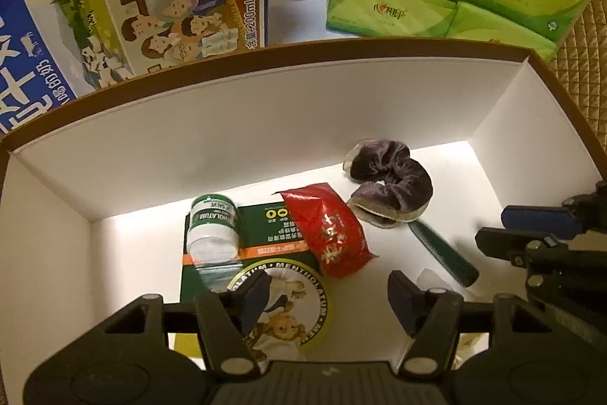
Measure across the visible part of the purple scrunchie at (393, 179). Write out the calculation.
Real size ≈ 4.9 cm
Opposite edges: (358, 186), (430, 177)
Apparent size = √((430 − 358)² + (186 − 177)²) = 73 px
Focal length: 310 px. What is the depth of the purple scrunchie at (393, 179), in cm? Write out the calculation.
Distance from the camera = focal length × real size / apparent size = 310 × 4.9 / 73 = 20.8 cm
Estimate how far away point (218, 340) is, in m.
0.07
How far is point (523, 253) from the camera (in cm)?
14.4
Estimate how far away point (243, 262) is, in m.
0.19
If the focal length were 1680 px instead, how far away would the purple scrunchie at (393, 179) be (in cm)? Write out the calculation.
Distance from the camera = focal length × real size / apparent size = 1680 × 4.9 / 73 = 112.8 cm
